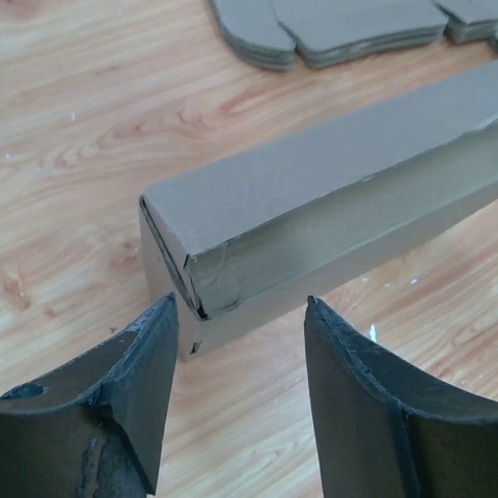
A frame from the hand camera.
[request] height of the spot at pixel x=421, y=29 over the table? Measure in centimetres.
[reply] Its height is 3.1 centimeters.
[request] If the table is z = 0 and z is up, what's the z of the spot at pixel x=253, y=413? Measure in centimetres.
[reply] It's 0.0 centimeters up.
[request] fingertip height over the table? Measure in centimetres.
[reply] I'd estimate 21.3 centimeters.
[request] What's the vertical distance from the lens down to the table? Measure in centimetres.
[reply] The camera is at 35.9 centimeters.
